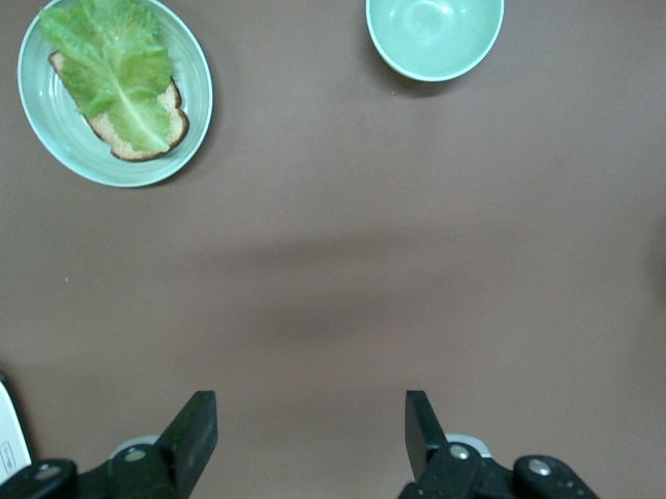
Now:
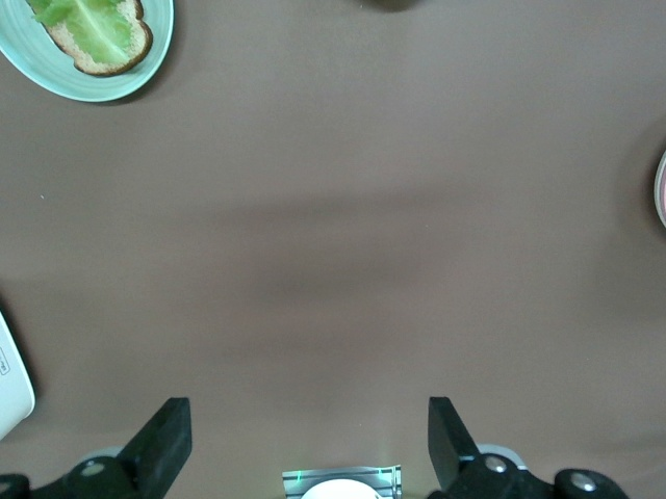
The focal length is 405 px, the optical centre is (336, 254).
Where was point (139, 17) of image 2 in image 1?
[178, 106]
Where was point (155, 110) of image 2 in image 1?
[188, 192]
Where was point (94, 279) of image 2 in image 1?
[114, 363]
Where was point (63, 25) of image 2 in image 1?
[104, 116]
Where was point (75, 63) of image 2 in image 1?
[112, 150]
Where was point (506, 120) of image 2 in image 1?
[537, 194]
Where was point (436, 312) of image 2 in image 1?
[474, 389]
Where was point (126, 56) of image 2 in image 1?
[164, 144]
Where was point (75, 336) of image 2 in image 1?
[89, 425]
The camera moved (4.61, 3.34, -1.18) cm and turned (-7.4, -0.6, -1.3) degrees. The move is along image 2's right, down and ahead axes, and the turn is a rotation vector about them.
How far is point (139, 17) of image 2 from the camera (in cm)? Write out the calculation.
Match in image 1: (178, 106)
Lens distortion: small
Without the rotation = (178, 106) rotated by (7.4, 0.6, 1.3) degrees = (178, 40)
Parallax in x = 178 - 139 = 39 px
Pixels from centre = 178 - 336 = -158 px
Depth = (focal length * move right - pixels from centre * move ahead) / parallax = (405 * 4.61 - (-158) * (-1.18)) / 39 = (1867.05 - 186.44) / 39 = 1680.61 / 39 = 43.1 cm
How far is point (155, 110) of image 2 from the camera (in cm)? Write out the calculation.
Match in image 1: (188, 192)
Lens distortion: small
Without the rotation = (188, 192) rotated by (7.4, 0.6, 1.3) degrees = (191, 134)
Parallax in x = 191 - 155 = 36 px
Pixels from centre = 191 - 336 = -145 px
Depth = (focal length * move right - pixels from centre * move ahead) / parallax = (405 * 4.61 - (-145) * (-1.18)) / 36 = (1867.05 - 171.1) / 36 = 1695.95 / 36 = 47.1 cm
